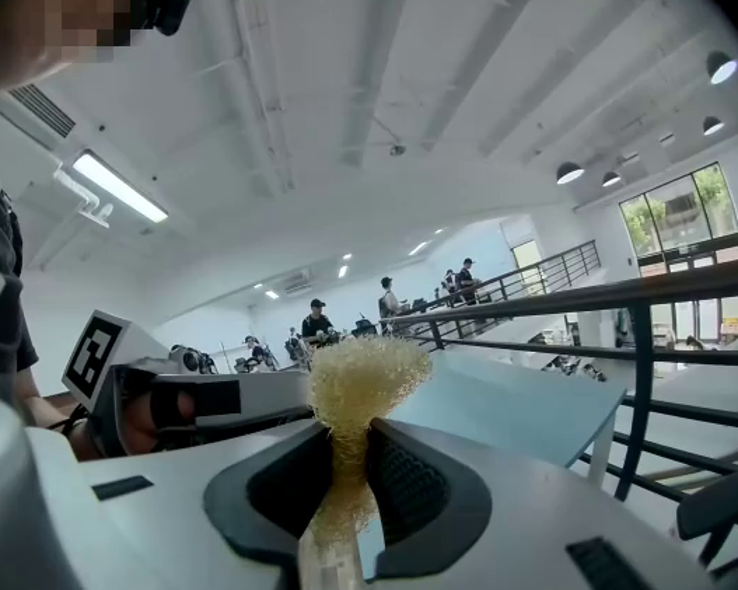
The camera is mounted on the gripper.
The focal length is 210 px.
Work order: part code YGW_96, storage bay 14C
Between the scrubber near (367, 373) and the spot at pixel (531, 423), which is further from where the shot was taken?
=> The spot at pixel (531, 423).
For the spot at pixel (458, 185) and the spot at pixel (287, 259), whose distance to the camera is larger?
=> The spot at pixel (458, 185).
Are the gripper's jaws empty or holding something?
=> The jaws are closed around something.
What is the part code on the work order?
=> YGW_96
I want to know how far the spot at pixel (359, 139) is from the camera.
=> 2.82 metres.
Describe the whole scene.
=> A gripper with dark jaws holds a pale yellow, fibrous object in a bright white room. Several people in dark caps stand in the background near equipment, and a dark metal railing runs along the right. There are lights on the ceiling and a large window at the right.
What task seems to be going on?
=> Gripping a fibrous, sponge-like object
